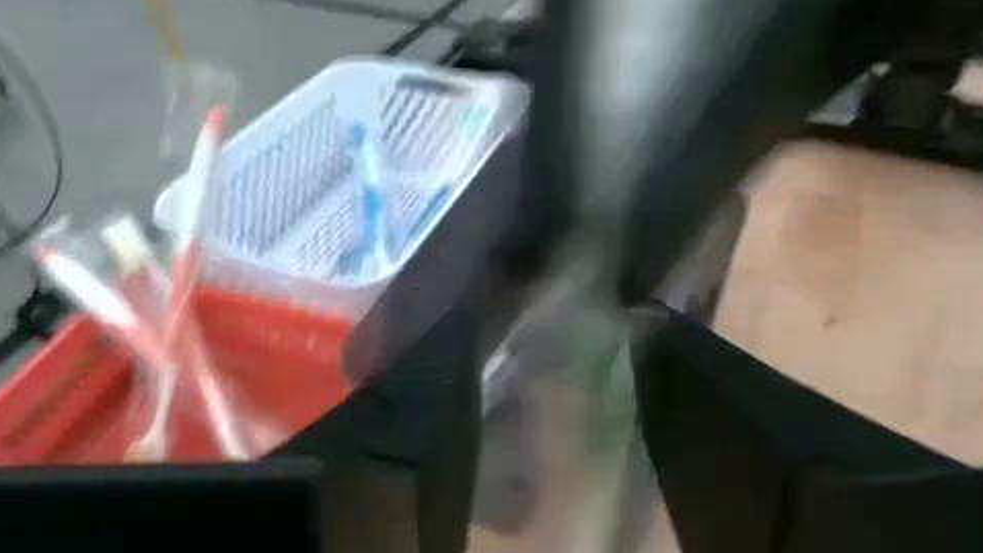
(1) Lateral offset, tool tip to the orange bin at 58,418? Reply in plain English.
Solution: It comes to 21.5 cm to the left.
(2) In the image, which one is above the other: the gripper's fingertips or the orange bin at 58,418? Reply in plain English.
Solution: In the image, the gripper's fingertips are above the orange bin at 58,418.
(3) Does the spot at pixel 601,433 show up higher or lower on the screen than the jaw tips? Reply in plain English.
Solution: The spot at pixel 601,433 is lower in the photo.
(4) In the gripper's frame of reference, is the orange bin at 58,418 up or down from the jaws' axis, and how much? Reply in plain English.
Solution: Shift 14.6 cm down.
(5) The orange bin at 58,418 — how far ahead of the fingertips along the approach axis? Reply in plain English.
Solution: About 16.2 cm, forward only.
